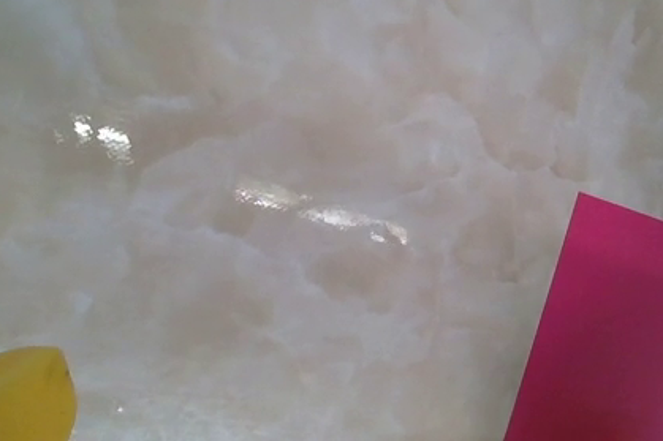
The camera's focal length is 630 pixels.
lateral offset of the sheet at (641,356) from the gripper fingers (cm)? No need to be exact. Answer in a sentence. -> To line the gripper up with the sheet at (641,356), it needs to move 12 centimetres right.
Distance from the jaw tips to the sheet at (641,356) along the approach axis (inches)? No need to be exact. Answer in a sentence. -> The forward distance from the fingertips along the tool axis to the sheet at (641,356) is 6 inches.
